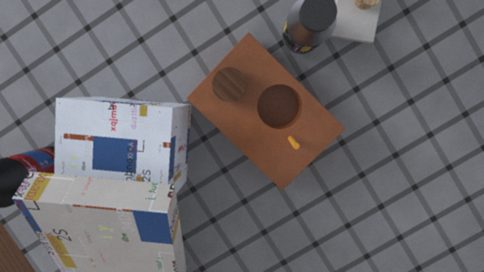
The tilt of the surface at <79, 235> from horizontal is 38 degrees.
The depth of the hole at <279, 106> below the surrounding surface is 3 centimetres.
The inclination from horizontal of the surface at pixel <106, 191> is 52 degrees.
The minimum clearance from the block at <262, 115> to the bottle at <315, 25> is 2 centimetres.
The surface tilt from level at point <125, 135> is 0 degrees.
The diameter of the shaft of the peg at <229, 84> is 4 centimetres.
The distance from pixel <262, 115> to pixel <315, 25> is 14 centimetres.
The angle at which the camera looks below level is 83 degrees.
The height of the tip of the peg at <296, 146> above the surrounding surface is 6 centimetres.
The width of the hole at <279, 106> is 5 centimetres.
